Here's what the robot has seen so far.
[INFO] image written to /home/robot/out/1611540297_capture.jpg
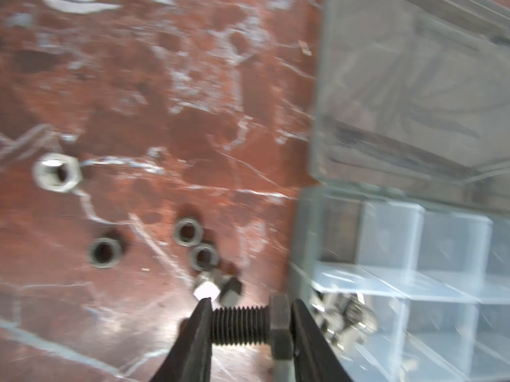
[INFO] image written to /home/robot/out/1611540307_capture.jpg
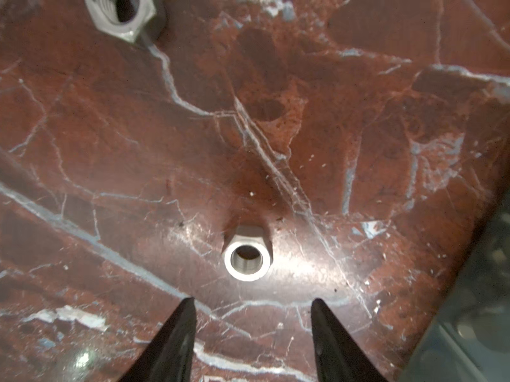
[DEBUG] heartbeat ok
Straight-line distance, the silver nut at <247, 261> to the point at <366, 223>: 7 cm.
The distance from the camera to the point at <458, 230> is 11 cm.
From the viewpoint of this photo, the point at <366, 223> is 11 cm away.
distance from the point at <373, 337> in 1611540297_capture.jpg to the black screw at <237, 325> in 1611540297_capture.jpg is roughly 15 cm
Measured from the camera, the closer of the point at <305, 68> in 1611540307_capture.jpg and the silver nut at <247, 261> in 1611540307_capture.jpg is the point at <305, 68> in 1611540307_capture.jpg.
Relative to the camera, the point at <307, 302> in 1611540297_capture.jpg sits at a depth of 15 cm.
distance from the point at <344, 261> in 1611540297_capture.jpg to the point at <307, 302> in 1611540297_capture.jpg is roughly 7 cm
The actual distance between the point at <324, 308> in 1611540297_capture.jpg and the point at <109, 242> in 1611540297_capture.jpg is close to 17 cm.
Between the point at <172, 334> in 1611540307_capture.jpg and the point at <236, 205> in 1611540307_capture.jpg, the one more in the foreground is the point at <172, 334> in 1611540307_capture.jpg.
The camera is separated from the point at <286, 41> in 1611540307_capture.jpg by 9 cm.
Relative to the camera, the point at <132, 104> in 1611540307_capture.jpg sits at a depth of 10 cm.
